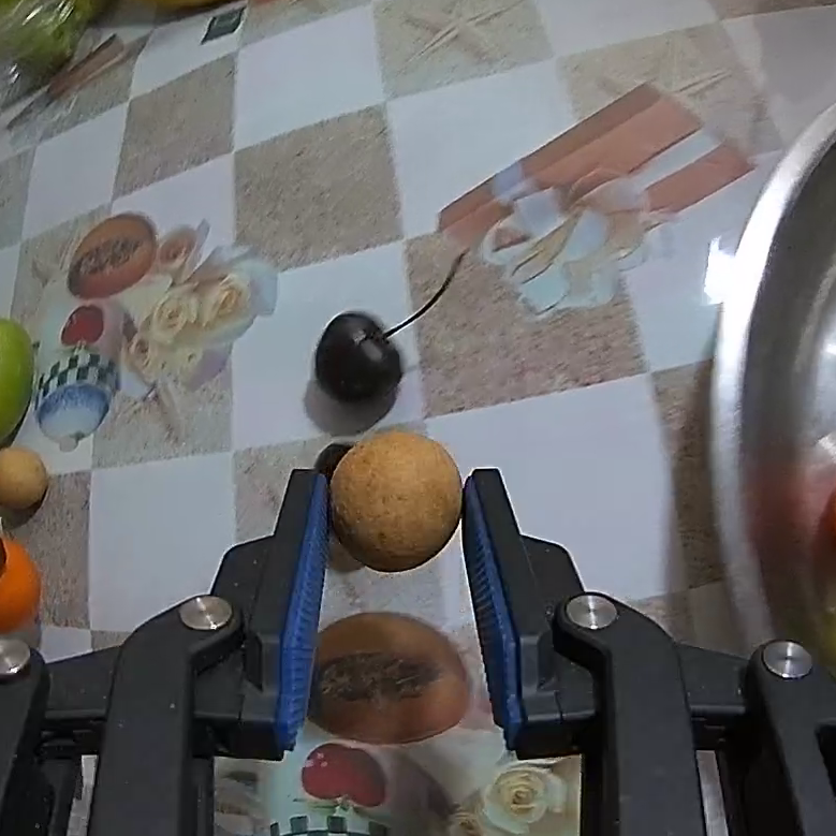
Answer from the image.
**Suppose the dark cherry at (357,364) and the small round brown fruit at (393,485) traded spots. Would the dark cherry at (357,364) then be nearer the camera than the small round brown fruit at (393,485)?**
Yes

**In a camera frame with z pointing forward, is the z-offset from the dark cherry at (357,364) to the small round brown fruit at (393,485) positive or negative?**
Negative

